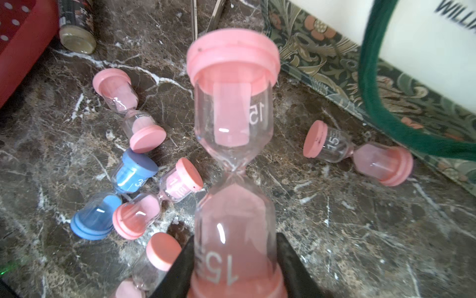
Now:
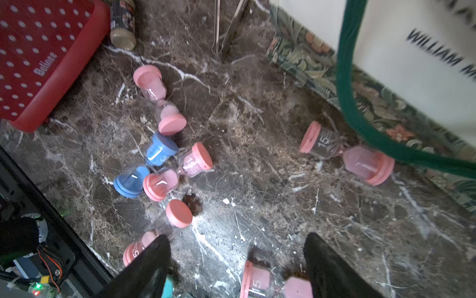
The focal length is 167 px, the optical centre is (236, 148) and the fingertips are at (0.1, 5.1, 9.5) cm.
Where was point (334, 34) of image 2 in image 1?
[343, 13]
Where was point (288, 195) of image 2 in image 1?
[296, 209]
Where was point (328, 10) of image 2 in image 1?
out of view
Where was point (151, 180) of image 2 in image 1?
[123, 213]
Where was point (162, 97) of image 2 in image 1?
[132, 106]
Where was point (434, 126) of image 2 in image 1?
[461, 113]
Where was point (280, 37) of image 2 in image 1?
[268, 31]
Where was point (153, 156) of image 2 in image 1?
[124, 180]
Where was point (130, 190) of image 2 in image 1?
[95, 229]
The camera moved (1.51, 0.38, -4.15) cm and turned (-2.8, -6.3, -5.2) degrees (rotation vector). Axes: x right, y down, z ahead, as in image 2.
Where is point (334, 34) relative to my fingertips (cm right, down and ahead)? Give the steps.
Same point in image 1: (343, 13)
Lens distortion: small
Without the rotation = (343, 13) rotated by (2.8, 6.3, 5.2) degrees = (391, -1)
Disparity in x = 391 − 334 = 57 px
Pixels from centre = 391 − 236 = 155 px
Depth = (focal length × move right − pixels from centre × move ahead) / disparity = (167 × 1.51 − 155 × (-4.15)) / 57 = (252.17 − (-643.25)) / 57 = 895.42 / 57 = 15.7 cm
Right of the camera ≈ 9.2 cm
Down from the camera ≈ -10.0 cm
Offset = (right, down, depth) − fingertips = (9.2, -10.0, 15.7) − (0.1, 5.1, 9.5) = (9.1, -15.1, 6.2) cm
Between the fingers? no
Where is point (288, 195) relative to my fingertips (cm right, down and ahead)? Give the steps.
Same point in image 1: (296, 209)
Lens distortion: small
Without the rotation = (296, 209) rotated by (2.8, 6.3, 5.2) degrees = (311, 209)
Disparity in x = 311 − 288 = 23 px
Pixels from centre = 311 − 236 = 75 px
Depth = (focal length × move right − pixels from centre × move ahead) / disparity = (167 × 1.51 − 75 × (-4.15)) / 23 = (252.17 − (-311.25)) / 23 = 563.42 / 23 = 24.5 cm
Right of the camera ≈ 7.6 cm
Down from the camera ≈ 6.5 cm
Offset = (right, down, depth) − fingertips = (7.6, 6.5, 24.5) − (0.1, 5.1, 9.5) = (7.5, 1.4, 15.0) cm
Between the fingers? no
